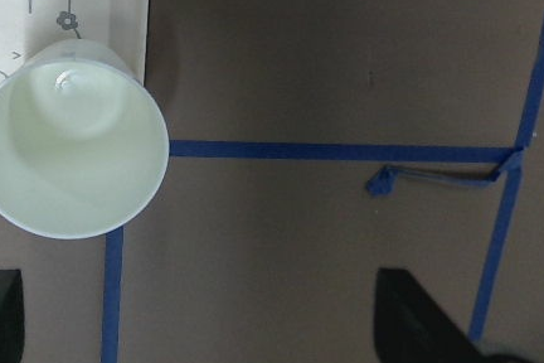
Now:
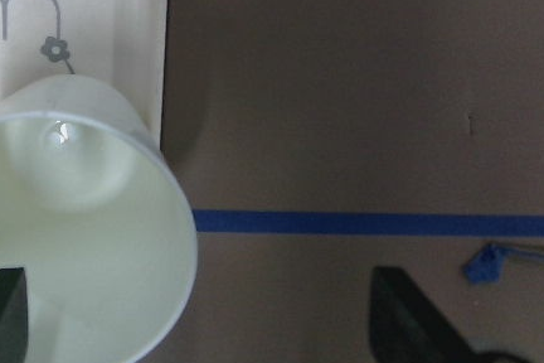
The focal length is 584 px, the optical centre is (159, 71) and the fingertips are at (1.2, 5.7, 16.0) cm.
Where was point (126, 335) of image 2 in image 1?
[119, 210]
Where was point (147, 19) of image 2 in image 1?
out of view
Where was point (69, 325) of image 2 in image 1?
[81, 206]
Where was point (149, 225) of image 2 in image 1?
[138, 143]
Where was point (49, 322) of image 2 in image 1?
[68, 204]
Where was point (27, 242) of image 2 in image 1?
[51, 159]
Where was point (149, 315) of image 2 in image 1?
[134, 196]
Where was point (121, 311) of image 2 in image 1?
[116, 196]
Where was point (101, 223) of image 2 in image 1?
[103, 146]
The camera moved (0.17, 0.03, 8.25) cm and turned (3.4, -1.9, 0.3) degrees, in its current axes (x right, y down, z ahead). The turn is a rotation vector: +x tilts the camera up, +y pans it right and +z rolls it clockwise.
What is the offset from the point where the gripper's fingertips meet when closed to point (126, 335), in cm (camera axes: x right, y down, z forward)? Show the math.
In image 1: (119, 210)
Lens distortion: small
Without the rotation = (119, 210) rotated by (-3.4, 1.9, -0.3) degrees = (139, 247)
Disparity in y = 247 - 335 = -88 px
Pixels from centre = 247 - 71 = 176 px
Depth = (focal length × move down - pixels from centre × move ahead) / disparity = (584 × 0.03 - 176 × 8.25) / (-88) = (17.52 - 1452) / (-88) = -1434.48 / (-88) = 16.3 cm
Right of the camera = (x - centre x) × depth / focal length = (126 - 159) × 16.3 / 584 = -0.9 cm
Down from the camera = (y - centre y) × depth / focal length = (335 - 71) × 16.3 / 584 = 7.4 cm
From the fingertips = (right, down, depth) - fingertips = (-0.9, 7.4, 16.3) - (1.2, 5.7, 16.0) = (-2.1, 1.7, 0.3) cm
Between the fingers? maybe
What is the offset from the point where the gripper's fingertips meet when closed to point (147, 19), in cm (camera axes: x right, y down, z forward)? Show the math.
In image 1: out of view, so can't triangulate
Depth ≈ 21.8 cm
Right of the camera = (x - centre x) × depth / focal length = (147 - 159) × 21.8 / 584 = -0.4 cm
Down from the camera = (y - centre y) × depth / focal length = (19 - 71) × 21.8 / 584 = -1.9 cm
From the fingertips = (right, down, depth) - fingertips = (-0.4, -1.9, 21.8) - (1.2, 5.7, 16.0) = (-1.6, -7.6, 5.8) cm
Between the fingers? no
